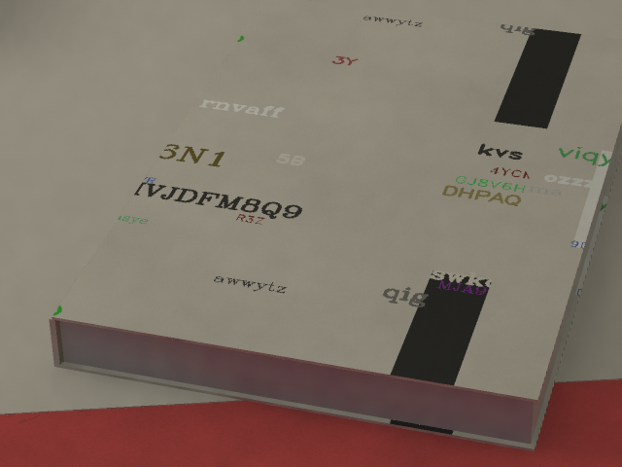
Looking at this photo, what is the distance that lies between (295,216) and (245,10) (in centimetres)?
18.7

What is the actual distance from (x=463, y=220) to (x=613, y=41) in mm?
137

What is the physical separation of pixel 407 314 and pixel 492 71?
0.154 m

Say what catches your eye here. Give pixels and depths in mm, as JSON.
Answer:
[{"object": "book", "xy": [365, 224], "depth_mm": 613}]

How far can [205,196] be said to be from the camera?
24.75 inches

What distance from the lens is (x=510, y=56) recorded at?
2.312 ft

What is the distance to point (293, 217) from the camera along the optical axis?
2.025 feet

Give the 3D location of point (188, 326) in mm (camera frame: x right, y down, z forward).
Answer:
(-37, 28, 569)

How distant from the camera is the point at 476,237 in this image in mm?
606

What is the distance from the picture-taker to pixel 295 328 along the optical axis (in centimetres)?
56.8

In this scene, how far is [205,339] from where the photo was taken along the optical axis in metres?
0.564

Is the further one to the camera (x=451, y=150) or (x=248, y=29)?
(x=248, y=29)

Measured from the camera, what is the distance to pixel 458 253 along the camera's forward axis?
59.9 centimetres

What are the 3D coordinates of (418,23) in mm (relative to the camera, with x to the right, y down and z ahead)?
(42, -81, 728)

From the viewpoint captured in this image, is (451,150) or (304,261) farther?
(451,150)

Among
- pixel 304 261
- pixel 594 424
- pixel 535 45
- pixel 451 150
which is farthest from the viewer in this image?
pixel 535 45

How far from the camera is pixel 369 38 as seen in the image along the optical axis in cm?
71.8
